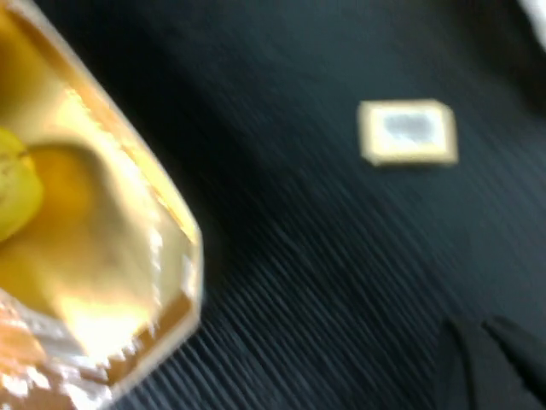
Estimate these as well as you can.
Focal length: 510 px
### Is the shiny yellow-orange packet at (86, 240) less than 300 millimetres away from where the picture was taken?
yes

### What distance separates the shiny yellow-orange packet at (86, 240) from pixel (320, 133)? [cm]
It's about 11.1 centimetres.

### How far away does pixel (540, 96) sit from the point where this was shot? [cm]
Looks like 23.2 centimetres.

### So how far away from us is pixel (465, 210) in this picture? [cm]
22.7 centimetres or so.

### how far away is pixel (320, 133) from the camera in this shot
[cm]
That's 22.7 centimetres.

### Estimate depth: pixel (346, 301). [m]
Depth: 0.222 metres.

